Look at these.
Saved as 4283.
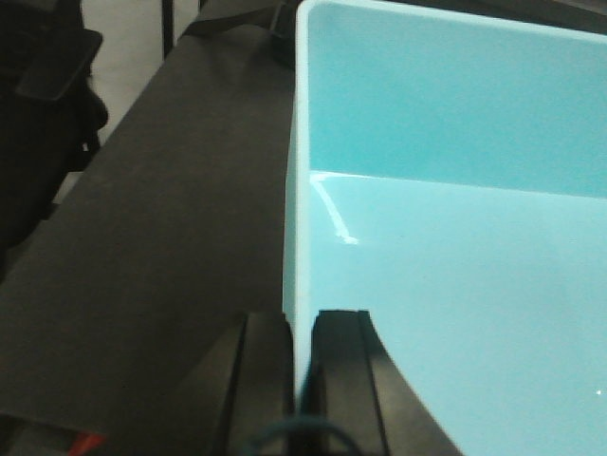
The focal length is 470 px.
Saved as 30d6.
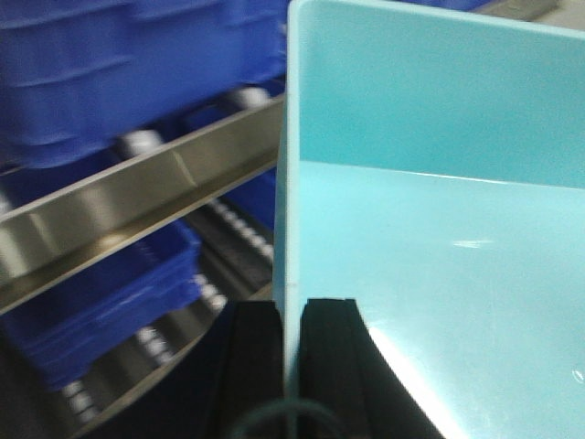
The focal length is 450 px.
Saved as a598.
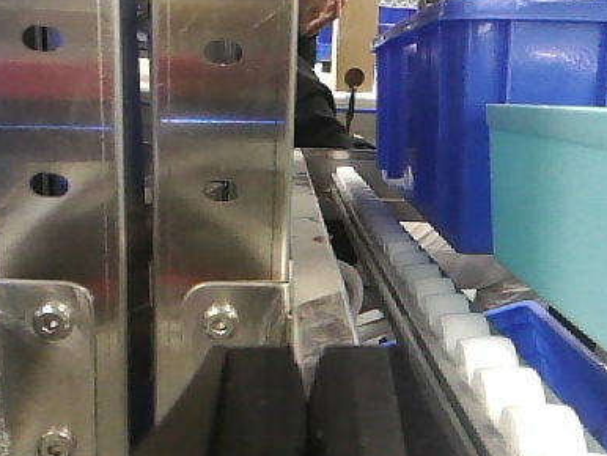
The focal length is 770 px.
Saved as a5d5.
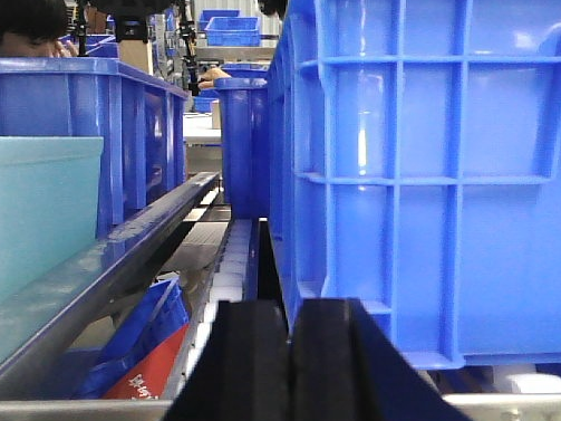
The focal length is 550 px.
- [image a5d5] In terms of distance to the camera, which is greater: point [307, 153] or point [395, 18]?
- It would be point [307, 153].
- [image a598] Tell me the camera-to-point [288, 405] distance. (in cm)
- Somewhere near 10 centimeters.
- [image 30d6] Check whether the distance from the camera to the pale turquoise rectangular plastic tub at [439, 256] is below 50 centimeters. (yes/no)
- yes
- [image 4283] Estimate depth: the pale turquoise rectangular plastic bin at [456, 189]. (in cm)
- 26 centimeters, roughly.
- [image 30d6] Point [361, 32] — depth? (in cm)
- It's 19 centimeters away.
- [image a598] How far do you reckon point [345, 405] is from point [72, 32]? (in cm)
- About 19 centimeters, straight-line.
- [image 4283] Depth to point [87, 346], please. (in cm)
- It's roughly 43 centimeters from the lens.
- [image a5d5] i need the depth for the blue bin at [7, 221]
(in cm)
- The blue bin at [7, 221] sits about 32 centimeters away.
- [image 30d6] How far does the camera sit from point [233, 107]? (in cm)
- 53 centimeters.
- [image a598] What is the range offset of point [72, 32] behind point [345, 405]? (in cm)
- Roughly 15 centimeters farther from the camera.
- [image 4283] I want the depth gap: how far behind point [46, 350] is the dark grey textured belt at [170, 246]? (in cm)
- by 11 centimeters
